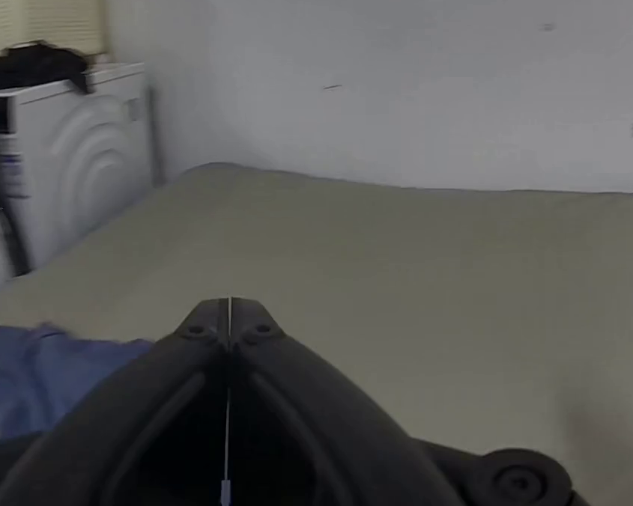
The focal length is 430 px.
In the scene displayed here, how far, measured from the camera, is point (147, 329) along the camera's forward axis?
0.635 meters

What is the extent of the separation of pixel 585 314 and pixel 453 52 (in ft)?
2.618

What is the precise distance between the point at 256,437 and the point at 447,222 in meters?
0.955

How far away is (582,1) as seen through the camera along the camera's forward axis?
36.94 inches

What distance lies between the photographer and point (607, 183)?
117.4 cm

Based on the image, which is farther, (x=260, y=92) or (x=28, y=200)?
(x=260, y=92)

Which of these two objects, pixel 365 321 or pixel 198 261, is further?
pixel 198 261

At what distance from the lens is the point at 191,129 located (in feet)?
4.456

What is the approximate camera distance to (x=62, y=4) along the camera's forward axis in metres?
0.954

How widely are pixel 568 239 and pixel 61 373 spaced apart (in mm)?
994

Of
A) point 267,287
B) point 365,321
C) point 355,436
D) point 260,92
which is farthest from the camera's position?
point 260,92

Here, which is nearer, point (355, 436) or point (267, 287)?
point (355, 436)

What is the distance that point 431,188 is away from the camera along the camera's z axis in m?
1.290

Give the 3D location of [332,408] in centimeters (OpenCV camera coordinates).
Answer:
(0.4, 2.9, 7.8)

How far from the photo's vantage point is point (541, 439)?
18.34 inches

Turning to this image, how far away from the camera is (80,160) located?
95.1 cm

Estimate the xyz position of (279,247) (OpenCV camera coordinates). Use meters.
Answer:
(-0.076, -0.011, 0.880)

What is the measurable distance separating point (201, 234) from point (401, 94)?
0.706 meters

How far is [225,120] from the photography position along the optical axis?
1318 millimetres

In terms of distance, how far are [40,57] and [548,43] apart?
1.400m

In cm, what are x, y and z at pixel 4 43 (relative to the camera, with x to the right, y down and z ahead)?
(-88.8, -55.5, 87.3)

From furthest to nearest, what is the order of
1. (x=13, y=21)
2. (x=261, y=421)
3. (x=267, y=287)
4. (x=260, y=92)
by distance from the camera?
1. (x=260, y=92)
2. (x=13, y=21)
3. (x=267, y=287)
4. (x=261, y=421)

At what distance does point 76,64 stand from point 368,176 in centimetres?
91.4
